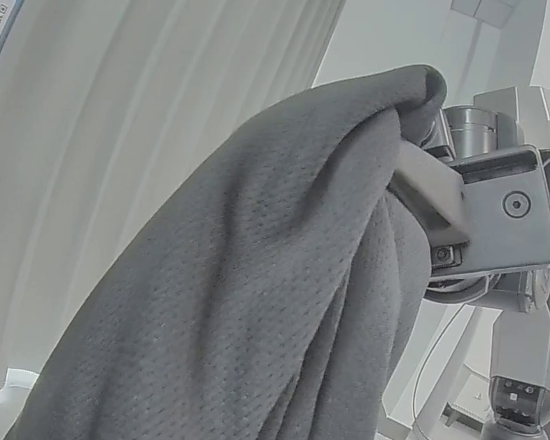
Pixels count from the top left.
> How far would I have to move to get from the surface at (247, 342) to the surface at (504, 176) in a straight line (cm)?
13.6 cm
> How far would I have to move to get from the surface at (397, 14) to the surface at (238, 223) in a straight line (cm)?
311.3 cm
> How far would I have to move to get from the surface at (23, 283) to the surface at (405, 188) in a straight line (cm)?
86.9 cm
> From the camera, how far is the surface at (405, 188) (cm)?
10.8 cm
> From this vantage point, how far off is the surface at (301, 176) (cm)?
7.8 cm
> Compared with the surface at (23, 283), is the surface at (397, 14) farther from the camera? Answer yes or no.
yes
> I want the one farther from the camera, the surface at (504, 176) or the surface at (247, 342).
the surface at (504, 176)
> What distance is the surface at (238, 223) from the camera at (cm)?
7.5 cm
